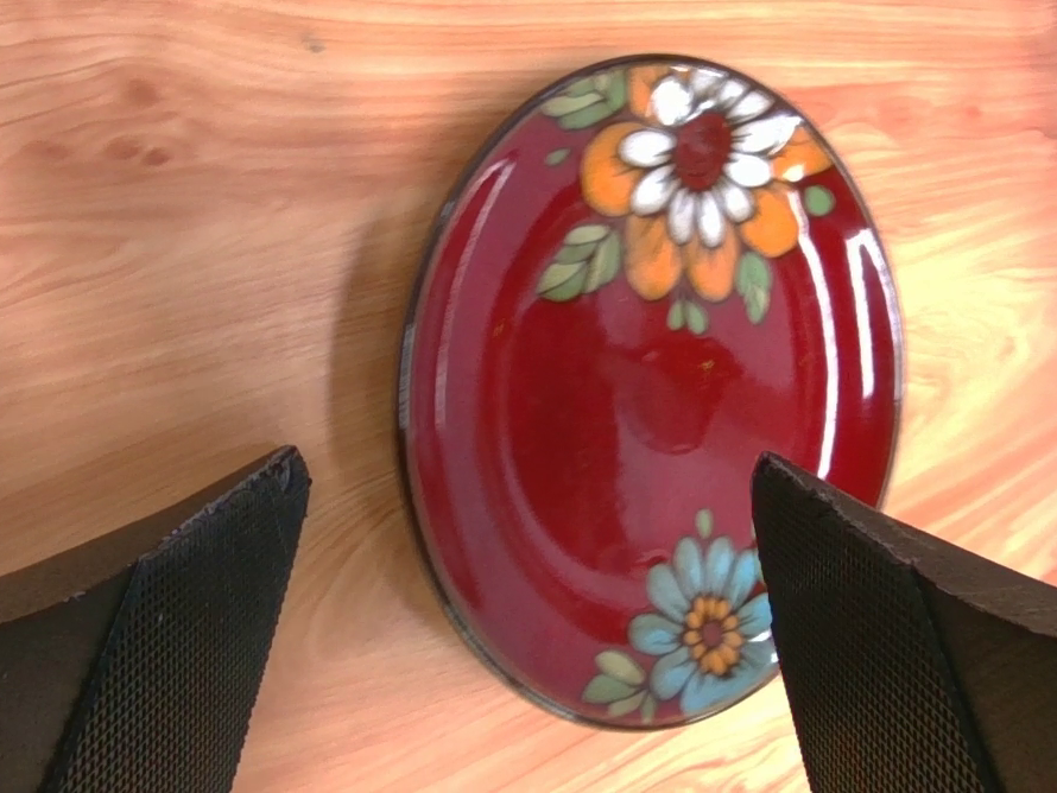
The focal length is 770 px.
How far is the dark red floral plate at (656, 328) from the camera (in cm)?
18.0
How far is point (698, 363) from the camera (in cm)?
20.0
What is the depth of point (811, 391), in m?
0.220
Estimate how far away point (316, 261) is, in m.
0.154
